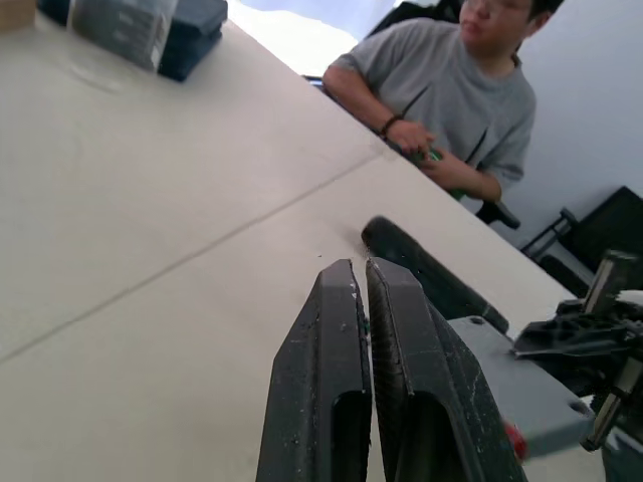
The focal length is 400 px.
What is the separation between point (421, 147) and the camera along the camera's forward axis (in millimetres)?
866

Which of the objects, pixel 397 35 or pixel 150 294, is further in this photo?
pixel 397 35

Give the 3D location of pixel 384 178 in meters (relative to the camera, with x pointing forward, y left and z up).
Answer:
(0.592, -0.092, 0.092)

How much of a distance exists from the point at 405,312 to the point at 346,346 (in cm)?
1.4

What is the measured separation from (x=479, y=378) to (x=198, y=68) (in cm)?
57.8

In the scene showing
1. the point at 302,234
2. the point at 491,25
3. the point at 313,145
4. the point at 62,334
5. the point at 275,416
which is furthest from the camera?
the point at 491,25

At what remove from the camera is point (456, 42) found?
90.8cm

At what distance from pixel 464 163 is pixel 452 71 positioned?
8.42 inches

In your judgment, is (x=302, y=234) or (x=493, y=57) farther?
(x=493, y=57)

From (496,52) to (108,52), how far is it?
2.675ft

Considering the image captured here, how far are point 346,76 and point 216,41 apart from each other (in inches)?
16.00

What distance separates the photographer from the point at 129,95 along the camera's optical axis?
41.7 centimetres

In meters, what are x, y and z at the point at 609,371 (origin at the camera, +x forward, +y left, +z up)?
(0.217, -0.159, -0.073)

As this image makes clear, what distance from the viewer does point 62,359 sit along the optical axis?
20.3 centimetres

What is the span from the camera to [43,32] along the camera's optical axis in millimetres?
422

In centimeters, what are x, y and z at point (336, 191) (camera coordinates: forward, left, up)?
(48.6, -1.7, 5.9)

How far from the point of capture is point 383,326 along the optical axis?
0.237 feet

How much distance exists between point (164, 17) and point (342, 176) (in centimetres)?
26.7

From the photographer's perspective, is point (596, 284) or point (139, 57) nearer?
point (596, 284)

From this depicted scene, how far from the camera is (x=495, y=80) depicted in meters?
0.915

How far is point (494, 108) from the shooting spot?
0.931 metres

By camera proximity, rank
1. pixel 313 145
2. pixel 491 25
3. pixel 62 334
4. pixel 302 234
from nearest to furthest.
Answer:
pixel 62 334, pixel 302 234, pixel 313 145, pixel 491 25

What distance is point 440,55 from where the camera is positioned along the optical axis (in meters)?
0.922
